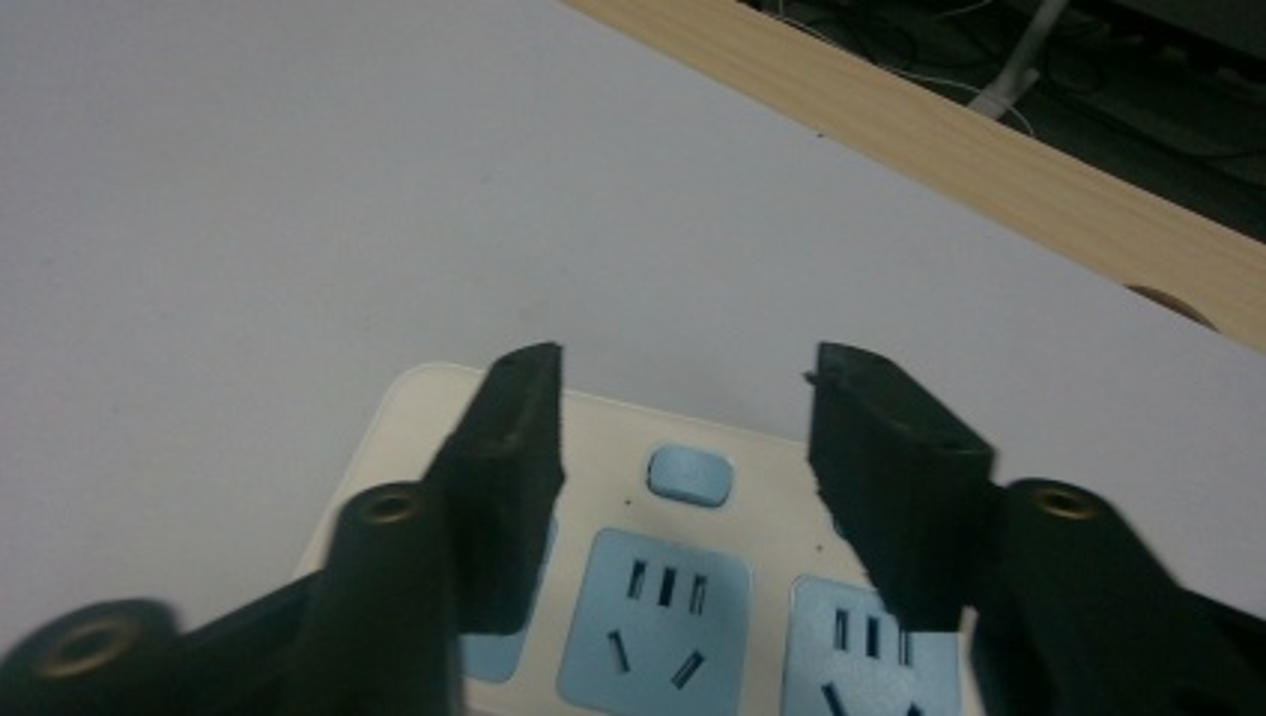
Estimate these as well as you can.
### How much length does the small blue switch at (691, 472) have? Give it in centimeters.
roughly 1.9 centimeters

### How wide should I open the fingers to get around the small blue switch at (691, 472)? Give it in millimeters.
roughly 11 millimeters

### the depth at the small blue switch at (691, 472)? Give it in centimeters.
roughly 14.7 centimeters

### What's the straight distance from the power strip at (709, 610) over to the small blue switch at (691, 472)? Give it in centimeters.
roughly 3.0 centimeters

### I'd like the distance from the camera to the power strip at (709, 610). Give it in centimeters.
roughly 13.1 centimeters

